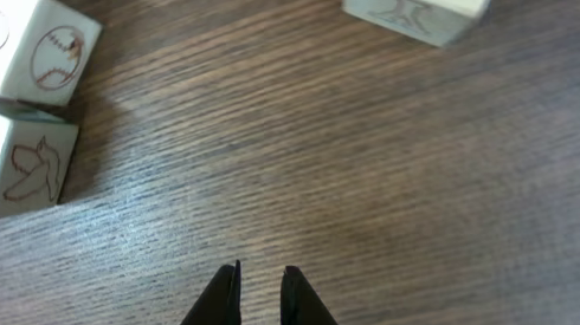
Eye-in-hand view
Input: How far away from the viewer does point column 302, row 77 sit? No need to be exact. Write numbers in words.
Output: Twelve centimetres.
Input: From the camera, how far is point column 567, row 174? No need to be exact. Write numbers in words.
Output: Eleven centimetres.
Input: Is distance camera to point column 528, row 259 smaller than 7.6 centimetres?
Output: No.
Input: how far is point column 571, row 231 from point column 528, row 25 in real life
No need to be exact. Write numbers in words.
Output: Six centimetres.
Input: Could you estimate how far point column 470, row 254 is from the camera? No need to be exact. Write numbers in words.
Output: Twelve centimetres.
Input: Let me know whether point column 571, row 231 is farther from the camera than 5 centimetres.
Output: Yes.
